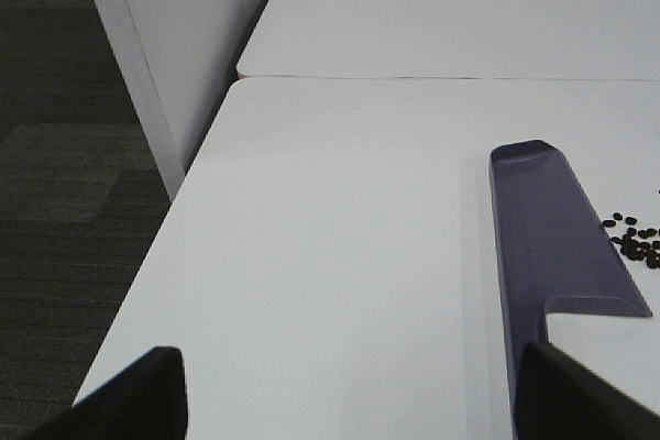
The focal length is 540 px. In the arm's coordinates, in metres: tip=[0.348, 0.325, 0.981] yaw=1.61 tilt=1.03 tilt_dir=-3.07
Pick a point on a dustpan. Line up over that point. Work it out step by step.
Dustpan: pixel (550, 243)
Spot straight below the gripper: below the picture
Error right in the picture ≈ 0.172 m
Error up in the picture ≈ 0.247 m
Picture right, in the arm's axes = (cos(yaw), sin(yaw)) = (cos(1.61), sin(1.61)) = (-0.039, 0.999)
Picture up, in the arm's axes = (-sin(yaw), cos(yaw)) = (-0.999, -0.039)
Move = error right × picture right + error up × picture up = 0.172 × (-0.039, 0.999) + 0.247 × (-0.999, -0.039) = (-0.253, 0.162) m
Goal = tip + move = (0.348, 0.325) + (-0.253, 0.162) = (0.095, 0.487) m
Length of the move = √((-0.253)² + 0.162²) = 0.300 m
Lined up already (within 0.02 m)? 0.300 ≥ 0.02, so no
